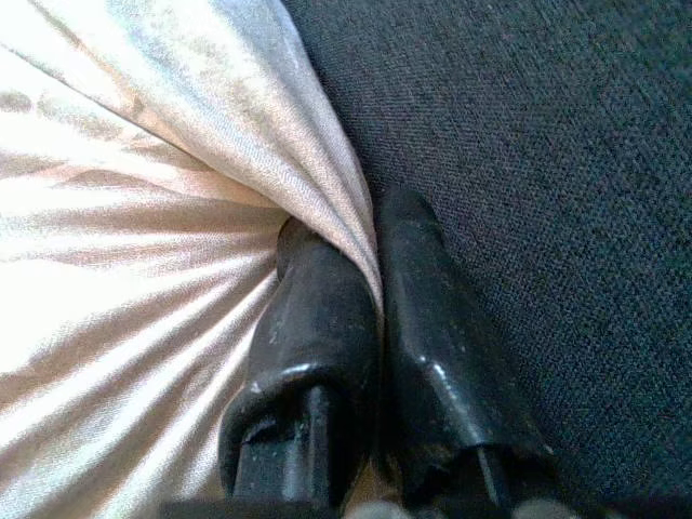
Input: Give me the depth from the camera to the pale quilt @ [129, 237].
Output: Roughly 3.5 in from the viewpoint.
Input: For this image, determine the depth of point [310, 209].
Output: It's about 2.7 in away.
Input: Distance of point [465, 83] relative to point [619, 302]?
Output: Just about 2.0 in.
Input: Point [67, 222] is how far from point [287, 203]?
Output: Straight line: 2.0 in.
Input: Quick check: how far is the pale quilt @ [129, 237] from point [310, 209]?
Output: Looks like 1.7 in.
